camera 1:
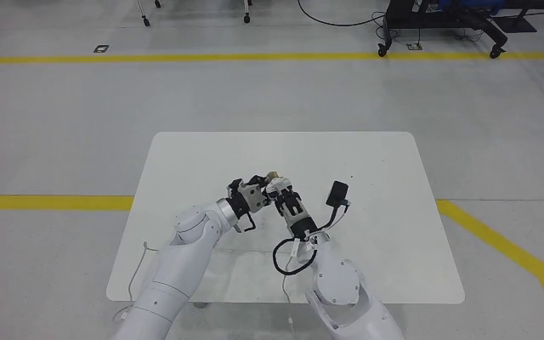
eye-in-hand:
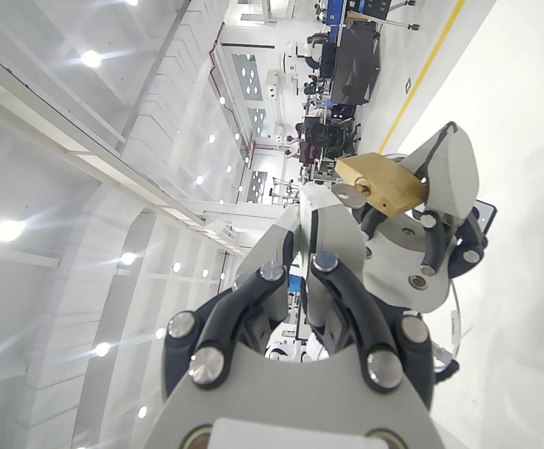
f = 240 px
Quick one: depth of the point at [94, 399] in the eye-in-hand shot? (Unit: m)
~3.30 m
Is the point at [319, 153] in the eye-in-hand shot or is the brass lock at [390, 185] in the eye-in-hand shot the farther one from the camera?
the point at [319, 153] in the eye-in-hand shot
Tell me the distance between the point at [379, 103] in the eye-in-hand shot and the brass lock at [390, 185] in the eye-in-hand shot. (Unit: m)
~3.82 m
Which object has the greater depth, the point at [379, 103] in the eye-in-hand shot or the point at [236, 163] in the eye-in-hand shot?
the point at [236, 163] in the eye-in-hand shot
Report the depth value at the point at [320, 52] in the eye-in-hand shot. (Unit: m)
~3.38 m
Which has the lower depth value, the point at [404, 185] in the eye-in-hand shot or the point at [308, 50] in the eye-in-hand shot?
the point at [404, 185] in the eye-in-hand shot
